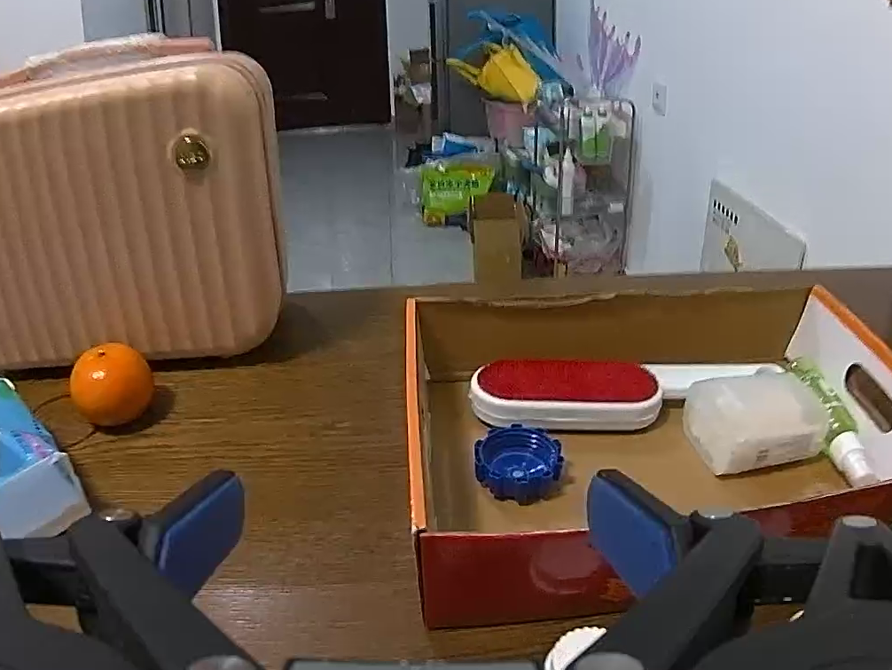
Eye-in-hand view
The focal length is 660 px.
How far away does the green spray bottle near 840,421 sit from the point where this was shot?
37.8 cm
In this image, is the blue cap near 517,463 narrower than 7 cm?
yes
What's the distance to the translucent plastic container near 755,421 from the camera position?
37.2 cm
I want to know how far the peach suitcase near 98,208 is from the camera.
44.5 cm
At what distance from the camera does the red lint brush near 568,392 appear?
42.8 cm
